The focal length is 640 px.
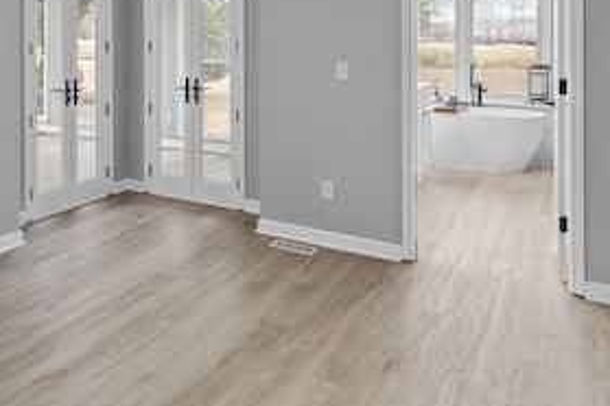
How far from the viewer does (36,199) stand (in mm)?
4951

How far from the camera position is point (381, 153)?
446 cm

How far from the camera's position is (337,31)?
445 cm

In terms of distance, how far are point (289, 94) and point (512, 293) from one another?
1.92 metres

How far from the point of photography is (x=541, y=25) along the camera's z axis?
795 cm

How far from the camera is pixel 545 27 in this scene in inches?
313

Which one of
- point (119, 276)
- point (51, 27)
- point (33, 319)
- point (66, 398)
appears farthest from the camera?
point (51, 27)

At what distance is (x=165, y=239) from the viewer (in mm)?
4669

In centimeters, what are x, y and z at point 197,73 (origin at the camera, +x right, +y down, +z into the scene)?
(-97, -118, 561)

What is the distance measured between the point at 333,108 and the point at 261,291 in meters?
1.47

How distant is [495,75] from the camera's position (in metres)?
8.21

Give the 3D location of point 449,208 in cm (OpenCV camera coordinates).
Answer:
(119, 2, 594)

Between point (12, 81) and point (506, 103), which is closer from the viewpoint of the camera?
point (12, 81)

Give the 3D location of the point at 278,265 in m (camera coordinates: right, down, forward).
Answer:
(-0.20, 0.40, 4.29)

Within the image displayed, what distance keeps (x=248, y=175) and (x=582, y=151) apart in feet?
8.53

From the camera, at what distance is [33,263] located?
13.0 ft

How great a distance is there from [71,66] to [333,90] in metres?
2.27

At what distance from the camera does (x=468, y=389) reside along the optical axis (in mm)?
2905

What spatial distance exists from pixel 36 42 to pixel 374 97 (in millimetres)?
2606

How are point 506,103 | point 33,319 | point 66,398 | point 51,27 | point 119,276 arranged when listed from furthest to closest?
point 506,103 → point 51,27 → point 119,276 → point 33,319 → point 66,398

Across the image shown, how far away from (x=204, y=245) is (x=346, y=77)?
5.07 ft

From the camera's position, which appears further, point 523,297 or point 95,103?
point 95,103

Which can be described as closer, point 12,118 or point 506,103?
point 12,118
